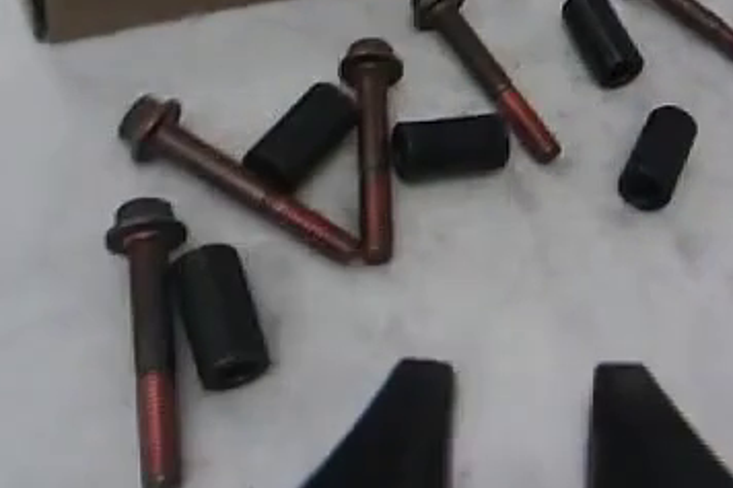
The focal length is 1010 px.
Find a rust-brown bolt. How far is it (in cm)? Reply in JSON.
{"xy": [151, 126], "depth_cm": 27.9}
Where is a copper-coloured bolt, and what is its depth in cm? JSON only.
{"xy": [371, 64], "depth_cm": 31.7}
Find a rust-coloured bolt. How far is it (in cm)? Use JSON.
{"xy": [435, 3], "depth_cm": 34.0}
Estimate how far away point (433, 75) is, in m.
0.34
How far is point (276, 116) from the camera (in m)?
0.31
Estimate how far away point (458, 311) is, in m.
0.29
